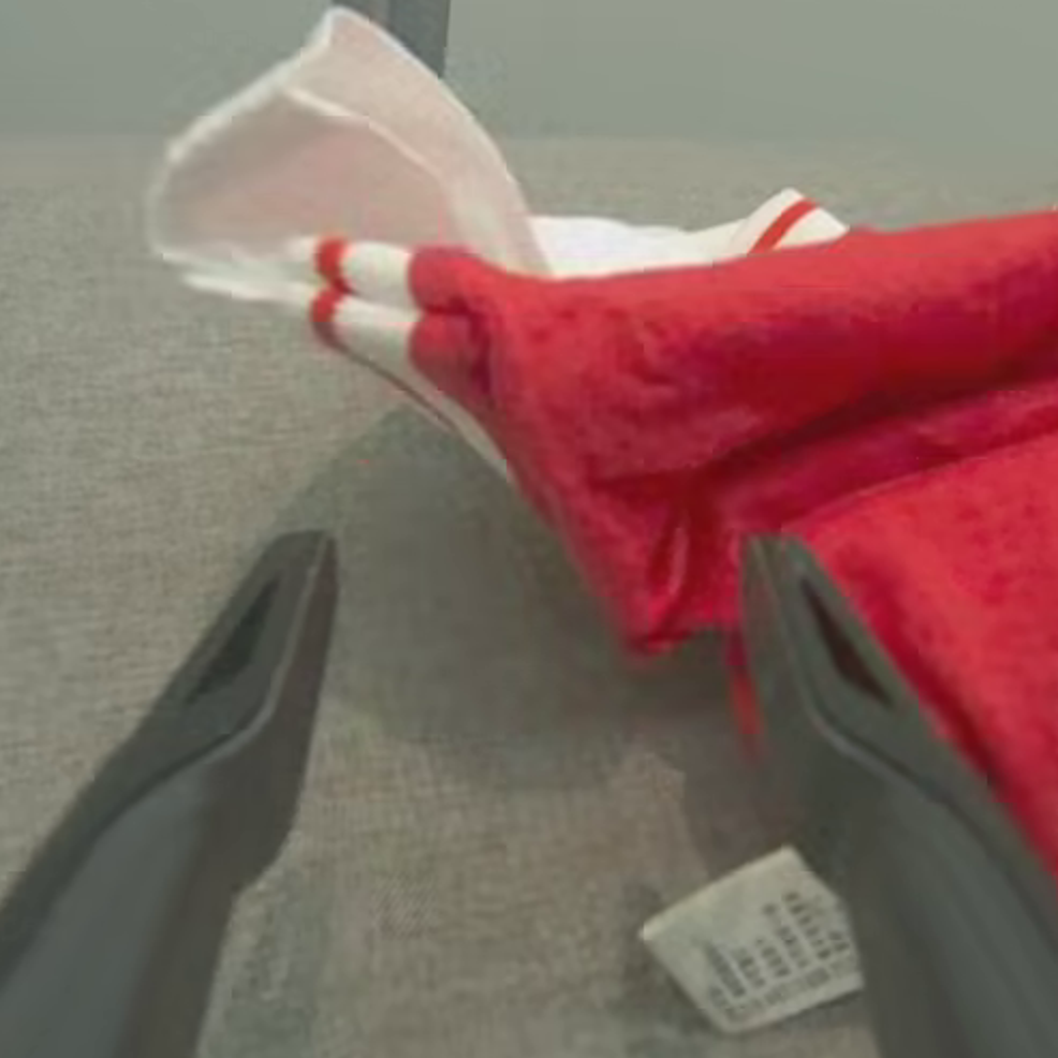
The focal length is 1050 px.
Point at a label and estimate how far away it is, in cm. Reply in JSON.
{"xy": [750, 938], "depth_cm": 13.3}
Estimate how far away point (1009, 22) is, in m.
0.700
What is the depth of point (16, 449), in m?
0.192
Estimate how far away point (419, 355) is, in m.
0.124
